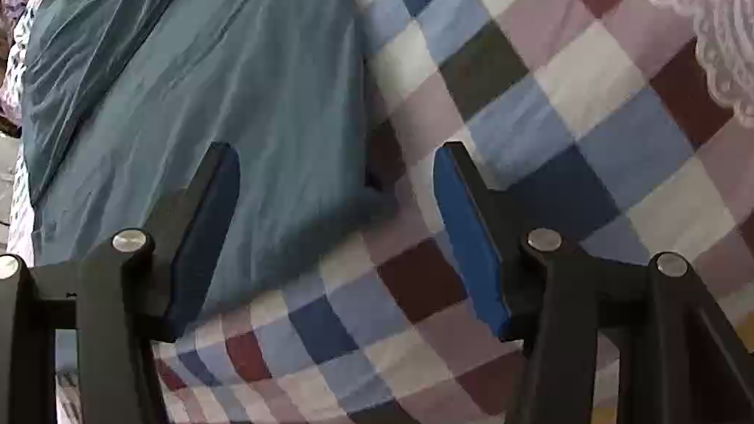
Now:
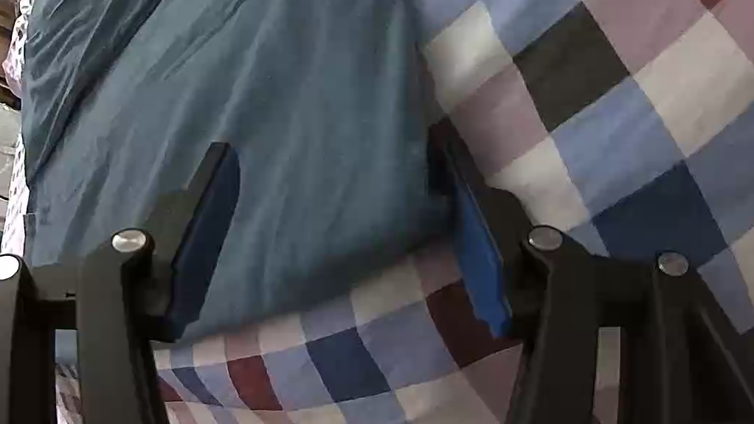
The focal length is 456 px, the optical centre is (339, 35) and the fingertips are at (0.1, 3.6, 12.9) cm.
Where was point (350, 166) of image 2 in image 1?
[315, 159]
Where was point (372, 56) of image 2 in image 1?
[331, 69]
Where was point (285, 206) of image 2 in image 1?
[266, 193]
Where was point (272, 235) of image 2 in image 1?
[256, 221]
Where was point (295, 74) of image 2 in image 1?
[273, 87]
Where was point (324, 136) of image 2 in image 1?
[296, 136]
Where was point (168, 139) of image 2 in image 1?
[168, 152]
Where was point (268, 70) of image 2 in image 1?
[252, 84]
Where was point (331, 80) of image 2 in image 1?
[301, 91]
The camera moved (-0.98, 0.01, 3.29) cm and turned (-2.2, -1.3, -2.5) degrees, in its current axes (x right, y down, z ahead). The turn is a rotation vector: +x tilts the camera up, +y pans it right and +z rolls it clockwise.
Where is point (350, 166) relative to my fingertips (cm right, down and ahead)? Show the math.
Same point in image 1: (315, 159)
Lens distortion: small
With the camera's turn undone = (315, 159) rotated by (2.2, 1.3, 2.5) degrees = (321, 139)
Shift in x = 321 - 350 = -29 px
Pixels from centre = 321 - 339 = -18 px
Depth = (focal length * move right - pixels from centre * move ahead) / shift = (456 * (-0.98) - (-18) * 3.29) / (-29) = (-446.88 - (-59.22)) / (-29) = -387.66 / (-29) = 13.4 cm
Right of the camera: about 0.3 cm
Down from the camera: about 4.0 cm
Offset = (right, down, depth) - fingertips = (0.3, 4.0, 13.4) - (0.1, 3.6, 12.9) = (0.2, 0.4, 0.5) cm
If I closed now, would that point be between the fingertips? yes
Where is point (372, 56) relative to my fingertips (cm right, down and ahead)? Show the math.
Same point in image 1: (331, 69)
Lens distortion: small
With the camera's turn undone = (331, 69) rotated by (2.2, 1.3, 2.5) degrees = (340, 51)
Shift in x = 340 - 372 = -32 px
Pixels from centre = 340 - 339 = 1 px
Depth = (focal length * move right - pixels from centre * move ahead) / shift = (456 * (-0.98) - 1 * 3.29) / (-32) = (-446.88 - 3.29) / (-32) = -450.17 / (-32) = 14.1 cm
Right of the camera = (x - centre x) * depth / focal length = (372 - 339) * 14.1 / 456 = 1.0 cm
Down from the camera = (y - centre y) * depth / focal length = (56 - 35) * 14.1 / 456 = 0.6 cm
Offset = (right, down, depth) - fingertips = (1.0, 0.6, 14.1) - (0.1, 3.6, 12.9) = (0.9, -3.0, 1.2) cm
If I closed now, would that point be between the fingertips? no
